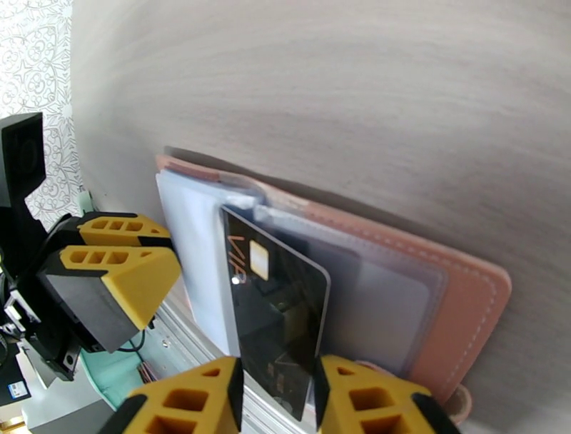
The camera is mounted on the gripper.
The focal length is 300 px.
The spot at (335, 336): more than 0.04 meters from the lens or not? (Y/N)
Y

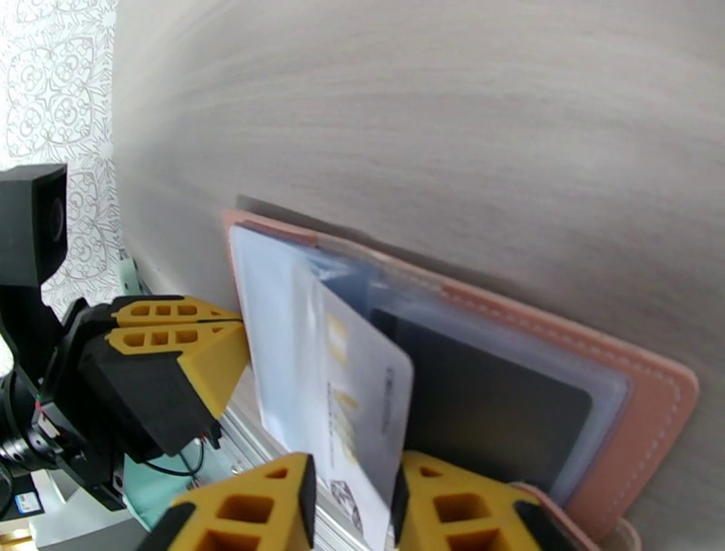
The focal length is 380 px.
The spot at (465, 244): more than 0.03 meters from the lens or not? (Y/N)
Y

